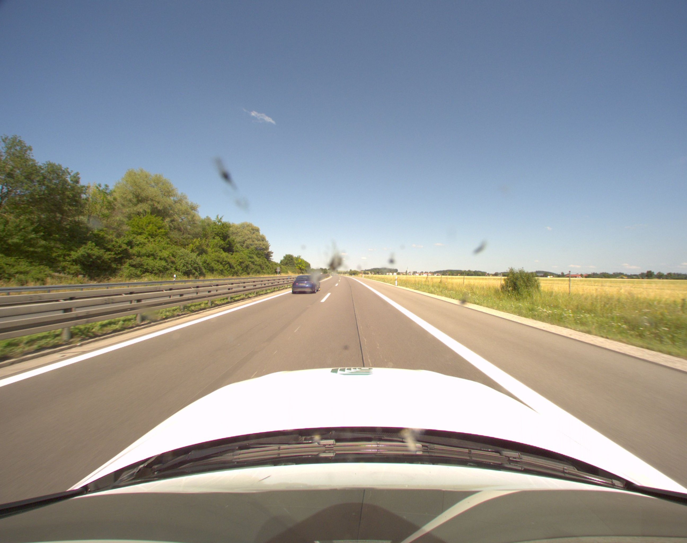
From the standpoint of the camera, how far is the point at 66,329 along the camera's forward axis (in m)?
5.74

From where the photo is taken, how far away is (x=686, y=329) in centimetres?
628

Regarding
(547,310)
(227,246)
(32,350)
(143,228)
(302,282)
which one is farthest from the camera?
(227,246)

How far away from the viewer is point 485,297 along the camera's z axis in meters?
15.1

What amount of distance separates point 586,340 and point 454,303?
6.80m

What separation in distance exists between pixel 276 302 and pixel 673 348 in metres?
13.5

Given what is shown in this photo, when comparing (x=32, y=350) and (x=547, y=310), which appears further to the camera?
(x=547, y=310)

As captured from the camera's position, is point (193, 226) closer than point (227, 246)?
Yes

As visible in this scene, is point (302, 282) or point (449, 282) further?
point (449, 282)

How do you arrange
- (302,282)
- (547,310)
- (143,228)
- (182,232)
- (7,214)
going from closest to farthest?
(547,310), (302,282), (7,214), (143,228), (182,232)

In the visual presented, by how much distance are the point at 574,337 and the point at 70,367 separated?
9.96 m

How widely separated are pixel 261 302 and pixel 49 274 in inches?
834

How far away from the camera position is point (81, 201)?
23.8 meters

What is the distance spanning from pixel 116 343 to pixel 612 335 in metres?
11.9

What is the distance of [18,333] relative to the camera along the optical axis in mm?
4707

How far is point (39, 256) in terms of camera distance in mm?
21221

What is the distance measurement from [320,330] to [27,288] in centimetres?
1399

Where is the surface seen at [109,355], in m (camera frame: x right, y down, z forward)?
(-4.63, 1.63, 4.99)

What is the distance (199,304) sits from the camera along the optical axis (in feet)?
37.5

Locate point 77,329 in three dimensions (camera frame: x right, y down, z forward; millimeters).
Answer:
(-6342, 1382, 6019)

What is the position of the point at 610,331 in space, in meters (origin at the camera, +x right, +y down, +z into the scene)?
(6.69, 1.56, 6.57)

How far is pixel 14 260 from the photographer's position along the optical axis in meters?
19.3

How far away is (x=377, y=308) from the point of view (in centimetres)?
1089
